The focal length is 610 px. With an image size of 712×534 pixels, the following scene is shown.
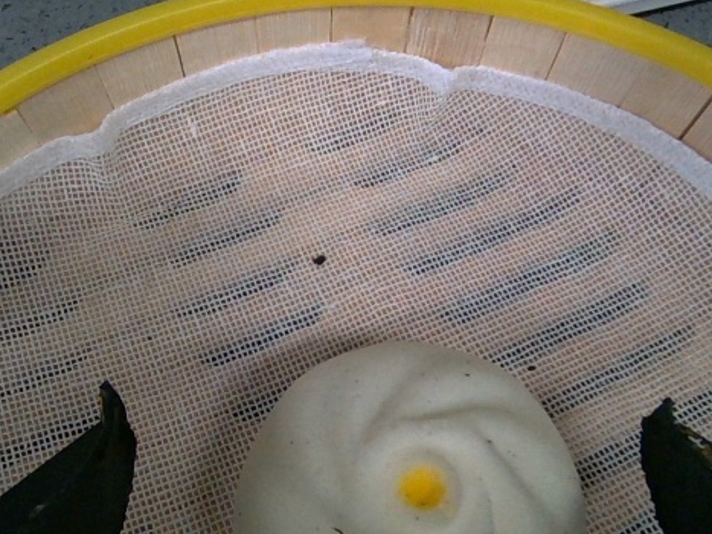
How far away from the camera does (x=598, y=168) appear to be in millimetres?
145

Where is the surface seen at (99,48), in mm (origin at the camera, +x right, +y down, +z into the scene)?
(-51, -43, 120)

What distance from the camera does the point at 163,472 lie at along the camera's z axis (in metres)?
0.12

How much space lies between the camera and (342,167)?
0.15m

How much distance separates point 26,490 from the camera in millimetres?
73

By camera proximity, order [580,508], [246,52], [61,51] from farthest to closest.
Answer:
1. [246,52]
2. [61,51]
3. [580,508]

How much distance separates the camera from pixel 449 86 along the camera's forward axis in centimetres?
14.6

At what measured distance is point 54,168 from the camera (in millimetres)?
129

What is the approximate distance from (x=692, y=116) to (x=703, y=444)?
7.5 cm

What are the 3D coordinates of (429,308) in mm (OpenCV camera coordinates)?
(16, 9, 136)

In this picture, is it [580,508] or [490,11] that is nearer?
[580,508]

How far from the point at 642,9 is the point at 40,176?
0.20 metres

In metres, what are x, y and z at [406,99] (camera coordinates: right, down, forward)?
(0.012, -0.040, 0.150)

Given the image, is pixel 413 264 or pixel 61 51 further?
pixel 413 264

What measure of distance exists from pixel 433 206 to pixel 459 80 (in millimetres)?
30

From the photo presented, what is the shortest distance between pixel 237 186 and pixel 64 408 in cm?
6.2

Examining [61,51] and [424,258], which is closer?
[61,51]

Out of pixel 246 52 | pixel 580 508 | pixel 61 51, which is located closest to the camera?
pixel 580 508

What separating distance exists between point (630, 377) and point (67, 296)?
4.80 inches

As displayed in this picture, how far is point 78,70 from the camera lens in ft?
0.40

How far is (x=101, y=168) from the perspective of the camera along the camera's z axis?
0.13 meters

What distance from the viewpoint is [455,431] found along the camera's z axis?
8.8 centimetres

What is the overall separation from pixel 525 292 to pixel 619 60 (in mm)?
53
